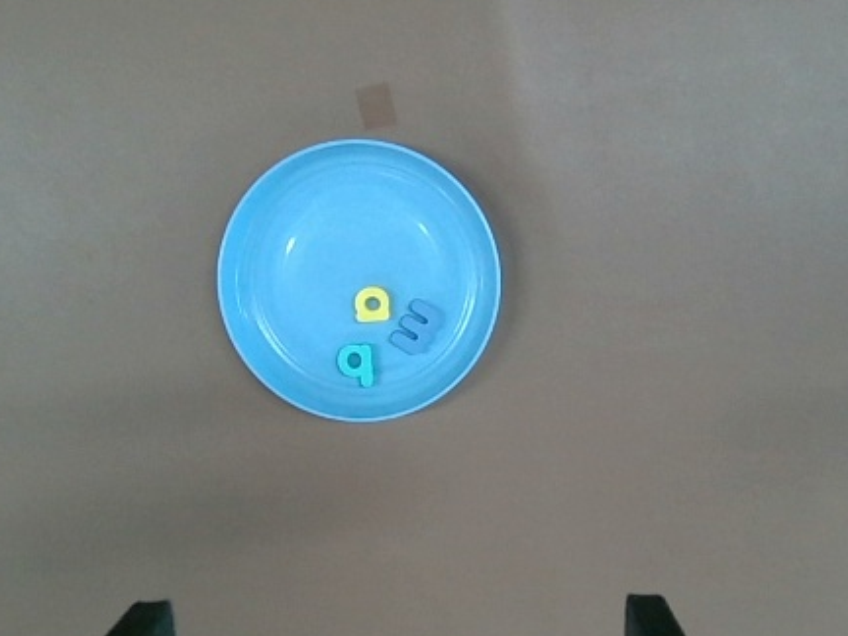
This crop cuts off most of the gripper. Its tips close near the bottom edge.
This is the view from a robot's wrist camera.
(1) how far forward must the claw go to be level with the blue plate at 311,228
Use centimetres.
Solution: 39.0 centimetres
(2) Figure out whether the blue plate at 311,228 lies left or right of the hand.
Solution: Left
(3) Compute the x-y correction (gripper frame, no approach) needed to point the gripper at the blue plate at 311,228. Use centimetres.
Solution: 9.1 centimetres to the left / 9.7 centimetres up
